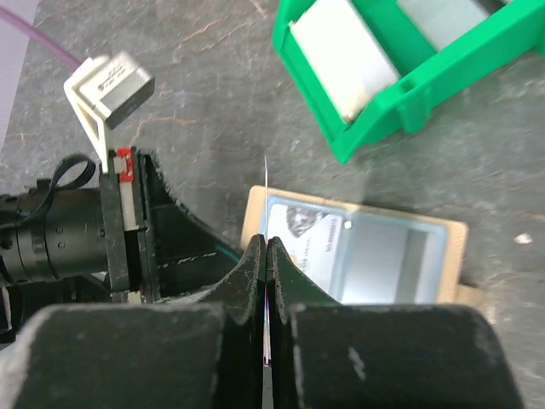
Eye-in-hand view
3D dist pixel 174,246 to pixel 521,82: 257 mm
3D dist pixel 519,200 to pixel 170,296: 237 mm
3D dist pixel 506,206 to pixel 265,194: 176 mm
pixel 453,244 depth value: 227 mm
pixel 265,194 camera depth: 291 mm
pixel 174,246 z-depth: 229 mm
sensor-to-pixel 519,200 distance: 213 mm
